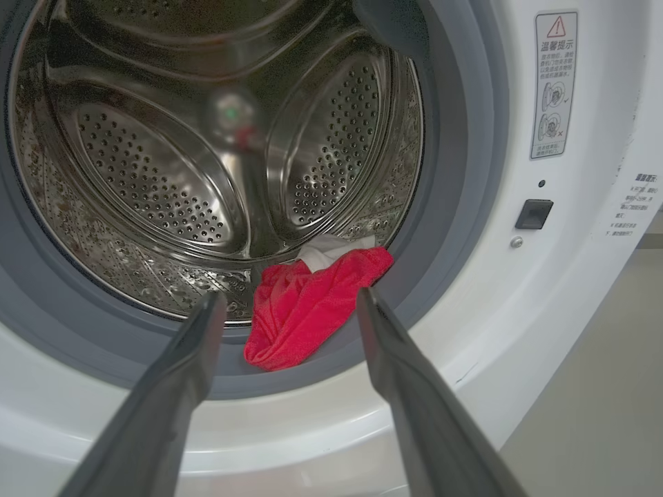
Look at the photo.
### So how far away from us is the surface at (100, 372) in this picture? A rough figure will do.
227 mm

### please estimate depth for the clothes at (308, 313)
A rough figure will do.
285 mm

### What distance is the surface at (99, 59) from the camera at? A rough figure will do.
421 mm

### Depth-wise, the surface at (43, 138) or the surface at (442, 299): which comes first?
the surface at (442, 299)

